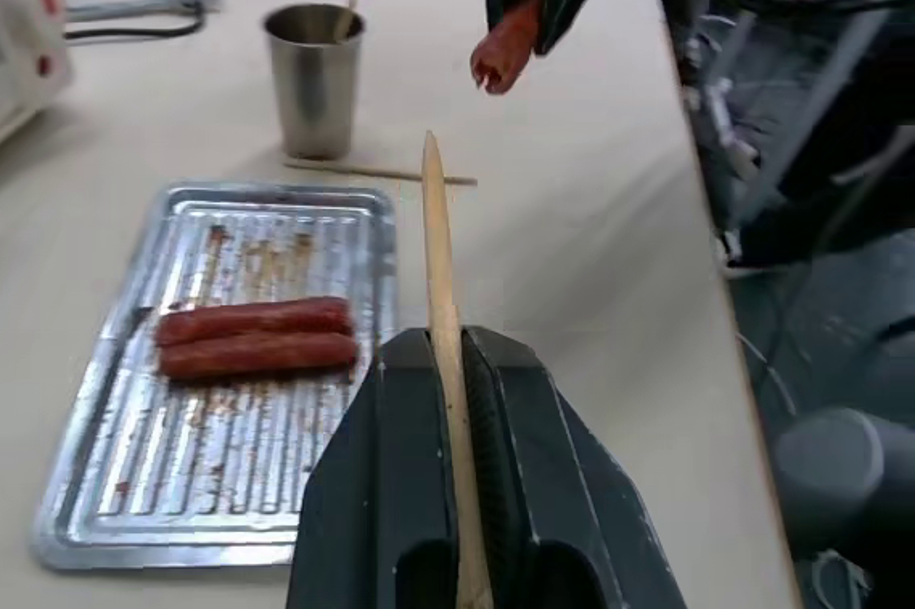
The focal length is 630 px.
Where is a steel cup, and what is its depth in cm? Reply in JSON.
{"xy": [312, 79], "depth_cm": 37.0}
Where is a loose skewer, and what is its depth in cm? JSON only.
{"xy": [377, 171], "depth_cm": 41.3}
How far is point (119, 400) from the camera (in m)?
0.270
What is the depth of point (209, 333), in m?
0.286
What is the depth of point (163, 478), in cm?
24.4
